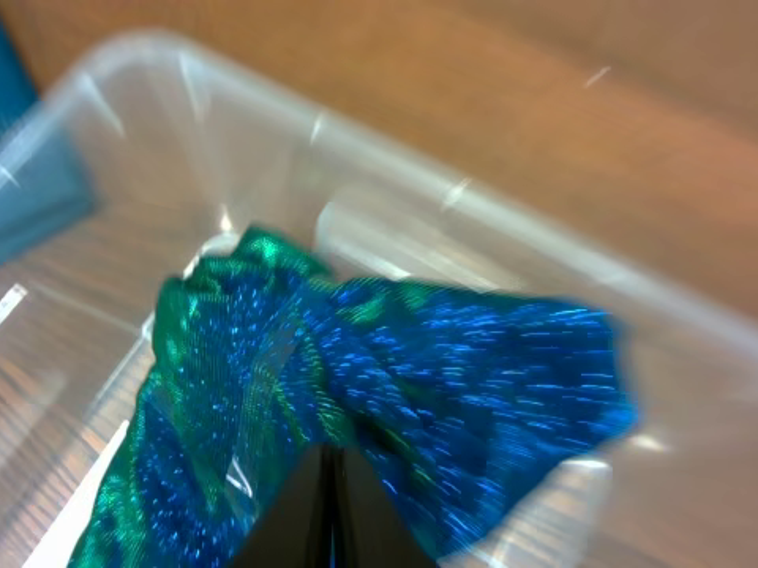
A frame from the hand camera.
how far till the fingertips are even with the bin at column 461, row 237
Answer in a sentence. -> To be level with the bin at column 461, row 237, the gripper must still advance 94 millimetres.
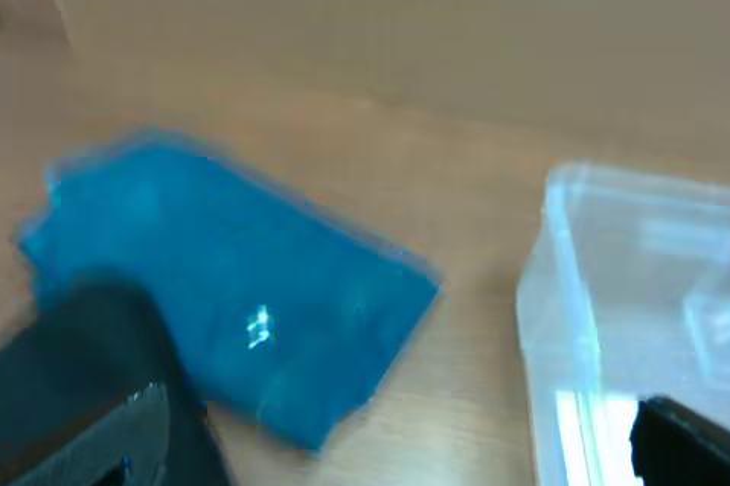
how far till the fingertips are even with the black cloth at column 54, row 374
Answer in a sentence. -> To be level with the black cloth at column 54, row 374, the gripper must still advance 169 millimetres.
